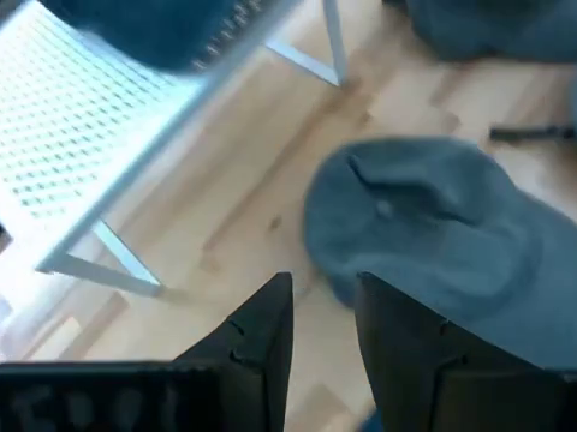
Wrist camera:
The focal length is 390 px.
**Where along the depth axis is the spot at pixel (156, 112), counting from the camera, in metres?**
0.283 metres

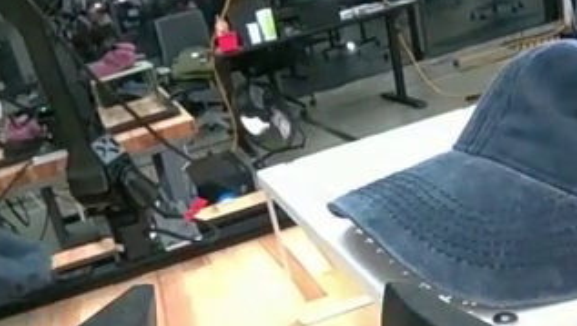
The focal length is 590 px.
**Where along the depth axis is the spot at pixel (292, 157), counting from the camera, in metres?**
4.322 metres

